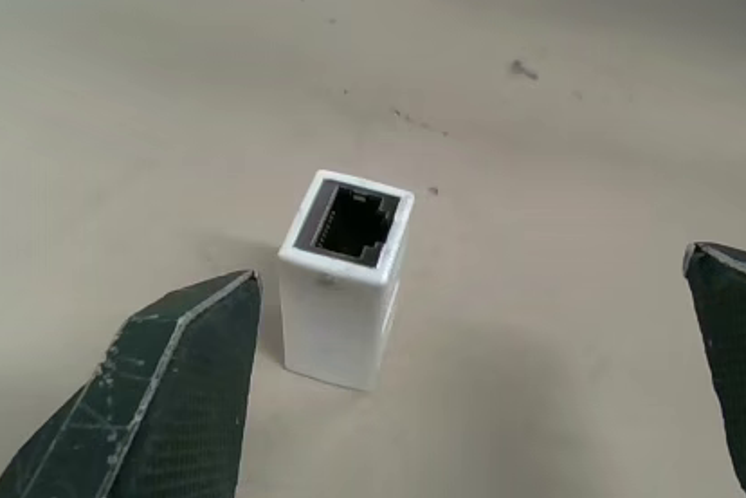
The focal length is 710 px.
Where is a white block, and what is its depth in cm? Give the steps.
Pixel: (343, 248)
Opposite edges: (318, 377), (357, 177)
Size in the image = √((357 - 318)² + (377 - 177)²) = 204 px
Real size ≈ 3.5 cm
Depth = focal length · real size / size in the image = 710 · 3.5 / 204 = 12.2 cm
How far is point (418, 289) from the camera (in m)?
0.136
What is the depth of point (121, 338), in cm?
7.2
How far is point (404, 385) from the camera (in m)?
0.123
